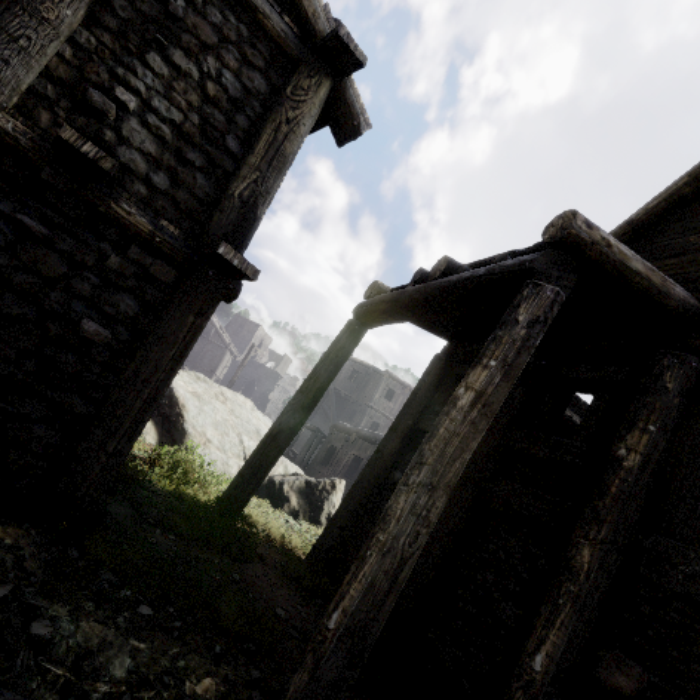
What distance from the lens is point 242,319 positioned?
64.4 metres

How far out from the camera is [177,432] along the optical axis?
1224cm

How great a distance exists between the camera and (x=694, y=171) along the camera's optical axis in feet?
22.0

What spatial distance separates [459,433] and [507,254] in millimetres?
2779

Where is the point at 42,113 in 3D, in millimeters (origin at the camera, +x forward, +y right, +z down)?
(4088, -2782, -2131)

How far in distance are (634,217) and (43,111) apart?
306 inches

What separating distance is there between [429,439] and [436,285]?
2844 mm

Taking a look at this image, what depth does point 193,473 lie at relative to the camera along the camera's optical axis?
9.28 meters

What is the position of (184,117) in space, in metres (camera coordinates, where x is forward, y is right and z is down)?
(4.86, -1.76, -2.45)

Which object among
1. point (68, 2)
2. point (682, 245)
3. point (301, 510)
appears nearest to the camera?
point (68, 2)

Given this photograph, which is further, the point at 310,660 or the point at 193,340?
the point at 193,340

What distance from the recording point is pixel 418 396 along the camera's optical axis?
367 inches

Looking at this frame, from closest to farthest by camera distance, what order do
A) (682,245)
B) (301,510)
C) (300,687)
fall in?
(300,687) < (682,245) < (301,510)

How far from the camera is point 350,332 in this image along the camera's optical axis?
8760 mm

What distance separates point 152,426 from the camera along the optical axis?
1199 cm

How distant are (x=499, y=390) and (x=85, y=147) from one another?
4.23m

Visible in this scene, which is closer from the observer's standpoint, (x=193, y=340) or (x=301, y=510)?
(x=193, y=340)

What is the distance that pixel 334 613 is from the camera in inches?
154

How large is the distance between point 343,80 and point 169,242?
3073 millimetres

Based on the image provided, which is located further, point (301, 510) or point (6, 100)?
point (301, 510)

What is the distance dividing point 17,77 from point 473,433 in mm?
5041

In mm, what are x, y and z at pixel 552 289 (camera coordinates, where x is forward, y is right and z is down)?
(4693, 1956, -589)

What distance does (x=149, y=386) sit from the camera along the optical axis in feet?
15.6
